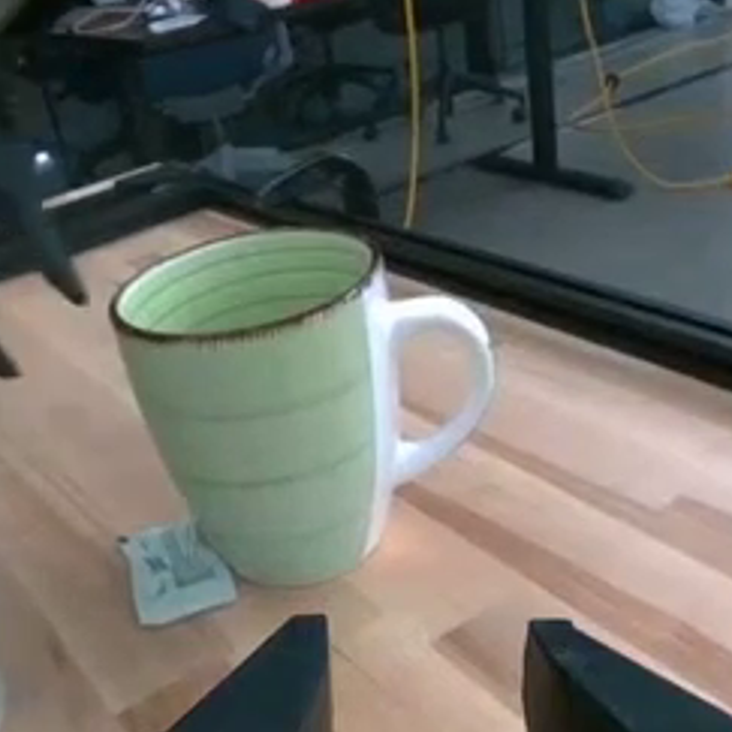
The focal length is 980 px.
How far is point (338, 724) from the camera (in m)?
0.284
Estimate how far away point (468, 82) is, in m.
3.996
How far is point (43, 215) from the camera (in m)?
0.289
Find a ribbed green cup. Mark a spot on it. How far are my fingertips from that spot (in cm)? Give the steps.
Where the fingertips would meet: pixel (443, 655), depth ≈ 10.9 cm
Ribbed green cup: pixel (260, 396), depth ≈ 28.7 cm
Ahead = object depth − fingertip depth = 28.7 − 10.9 = 17.8 cm
Right of the fingertips ≈ -3.6 cm
Down from the fingertips ≈ -4.6 cm
Distance = √(ahead² + right² + down²) = √(17.8² + (-3.6)² + (-4.6)²) = 18.7 cm
